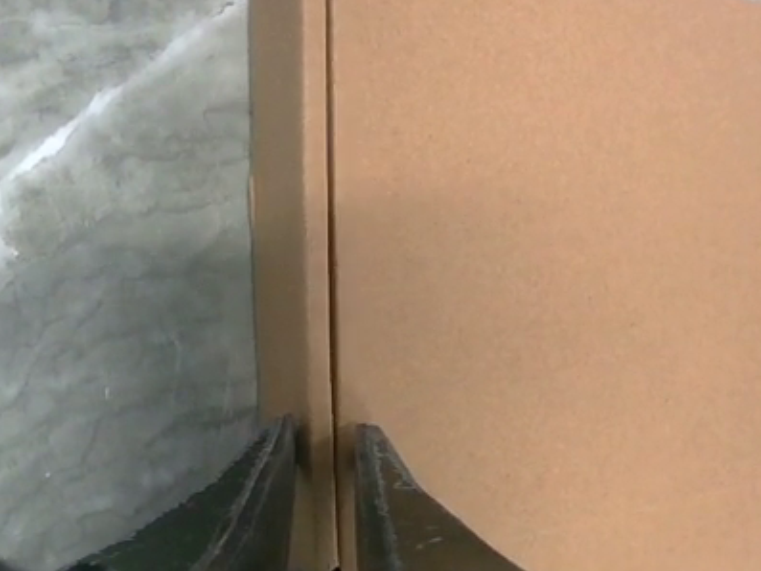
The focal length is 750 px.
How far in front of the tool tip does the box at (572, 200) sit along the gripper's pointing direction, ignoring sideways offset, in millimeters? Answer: 55 millimeters
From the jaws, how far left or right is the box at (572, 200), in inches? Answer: Right: 2.2 inches
